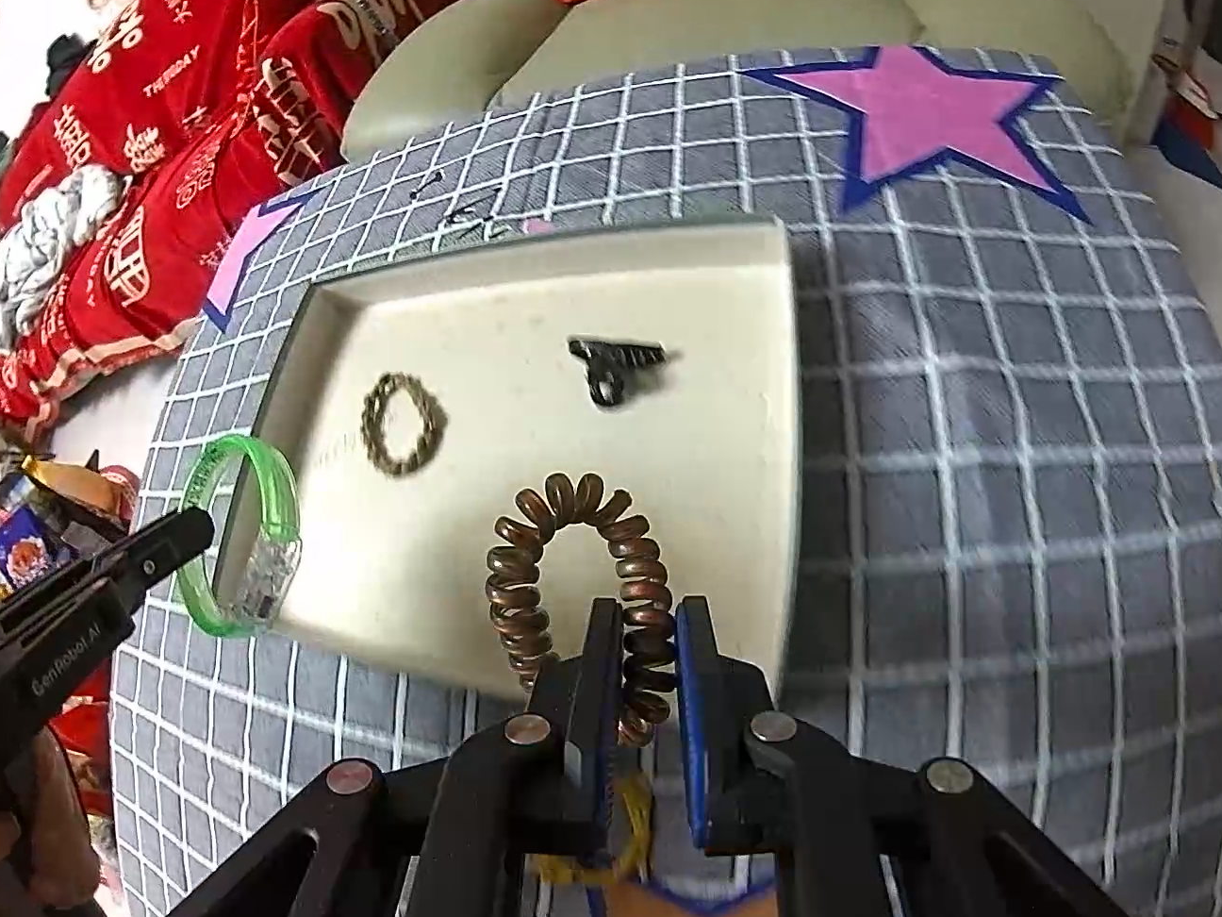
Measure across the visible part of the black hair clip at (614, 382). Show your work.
Physical size ≈ 3.0 cm
Edge pixels: (612, 407), (619, 342)
Apparent size = √((619 − 612)² + (407 − 342)²) = 65 px
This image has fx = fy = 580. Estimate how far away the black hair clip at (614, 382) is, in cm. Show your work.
Depth = focal length × physical size ÷ apparent size = 580 × 3.0 ÷ 65 = 26.8 cm
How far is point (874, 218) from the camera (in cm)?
26.7
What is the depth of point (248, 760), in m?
0.247
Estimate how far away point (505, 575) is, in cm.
12.3
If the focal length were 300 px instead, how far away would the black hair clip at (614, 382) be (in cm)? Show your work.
Depth = focal length × physical size ÷ apparent size = 300 × 3.0 ÷ 65 = 13.8 cm
